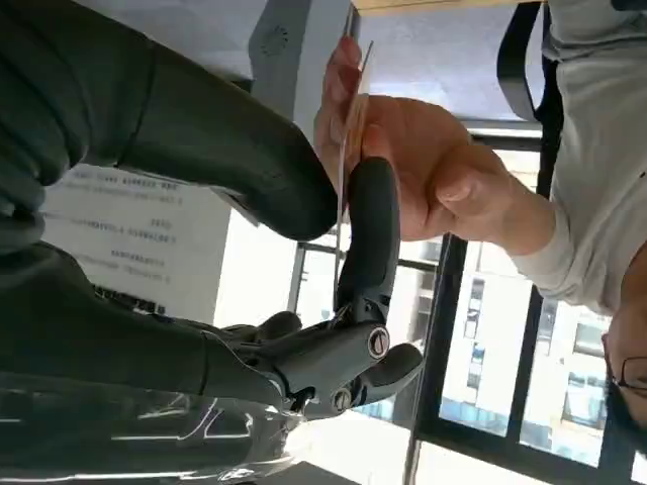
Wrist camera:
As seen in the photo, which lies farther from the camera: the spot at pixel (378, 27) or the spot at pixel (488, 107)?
the spot at pixel (488, 107)
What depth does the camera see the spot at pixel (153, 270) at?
about 10.4 ft
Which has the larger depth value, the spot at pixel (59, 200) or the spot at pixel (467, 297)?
the spot at pixel (59, 200)
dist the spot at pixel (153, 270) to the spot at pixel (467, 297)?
about 7.4 ft
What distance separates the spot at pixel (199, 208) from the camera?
about 10.2 ft
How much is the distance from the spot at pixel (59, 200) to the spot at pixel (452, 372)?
about 11.1 ft
